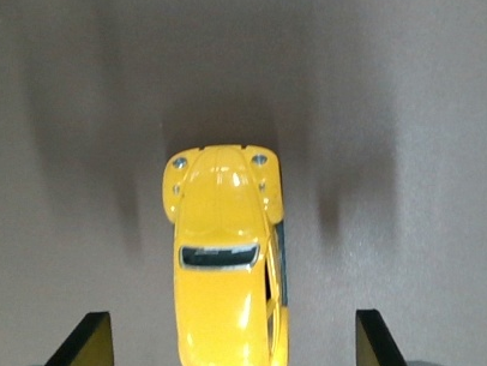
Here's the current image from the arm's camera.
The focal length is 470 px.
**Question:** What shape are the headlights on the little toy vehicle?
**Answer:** The headlights are round.

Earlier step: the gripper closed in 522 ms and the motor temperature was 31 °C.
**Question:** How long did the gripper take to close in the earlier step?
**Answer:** The gripper took 522 ms to close.

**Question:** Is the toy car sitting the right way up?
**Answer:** Yes, it's upright.

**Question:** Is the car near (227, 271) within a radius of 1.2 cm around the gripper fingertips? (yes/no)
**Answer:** no

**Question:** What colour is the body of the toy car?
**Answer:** The toy car's body is yellow.

